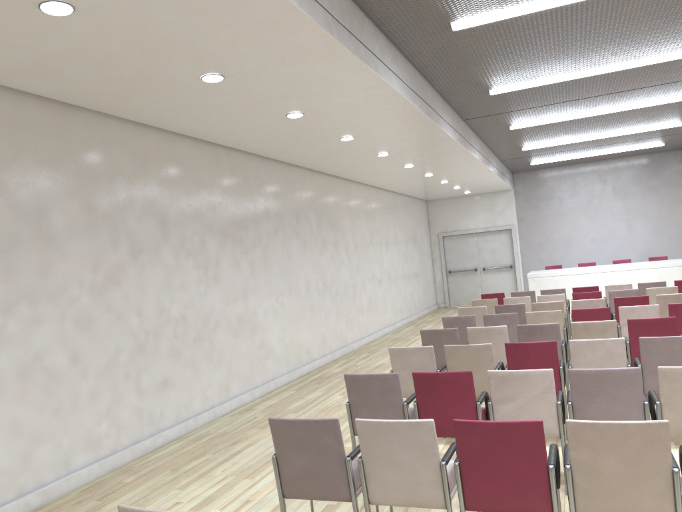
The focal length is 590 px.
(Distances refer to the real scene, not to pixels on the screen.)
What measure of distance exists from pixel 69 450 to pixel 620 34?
711 cm

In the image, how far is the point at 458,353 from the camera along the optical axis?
18.1 ft

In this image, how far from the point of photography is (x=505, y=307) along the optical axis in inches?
350

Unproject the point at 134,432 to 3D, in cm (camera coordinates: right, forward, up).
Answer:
(-211, 602, -179)

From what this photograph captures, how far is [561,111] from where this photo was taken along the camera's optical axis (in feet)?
33.7

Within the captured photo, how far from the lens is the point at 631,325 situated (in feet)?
20.0

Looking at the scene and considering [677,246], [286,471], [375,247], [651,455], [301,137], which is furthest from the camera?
[677,246]

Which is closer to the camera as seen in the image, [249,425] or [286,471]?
[286,471]

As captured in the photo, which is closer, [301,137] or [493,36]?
[493,36]

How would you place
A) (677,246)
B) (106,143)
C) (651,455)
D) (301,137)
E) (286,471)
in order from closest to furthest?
(651,455), (286,471), (106,143), (301,137), (677,246)

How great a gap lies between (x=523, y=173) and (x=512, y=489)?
53.4 feet

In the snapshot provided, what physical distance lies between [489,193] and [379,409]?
14.9m

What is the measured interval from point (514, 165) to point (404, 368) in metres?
12.2

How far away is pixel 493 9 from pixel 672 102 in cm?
630

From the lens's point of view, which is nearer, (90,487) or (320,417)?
(90,487)

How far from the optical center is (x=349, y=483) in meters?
3.37

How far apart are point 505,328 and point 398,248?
30.2 feet

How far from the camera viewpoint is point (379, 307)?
13.8m

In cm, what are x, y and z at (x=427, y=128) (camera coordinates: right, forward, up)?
(121, 821, 178)

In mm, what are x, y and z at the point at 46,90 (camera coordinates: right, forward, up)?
(-2559, 5141, 1445)

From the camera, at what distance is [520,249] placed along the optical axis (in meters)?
18.2

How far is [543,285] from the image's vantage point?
569 inches

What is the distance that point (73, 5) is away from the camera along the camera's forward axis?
144 inches
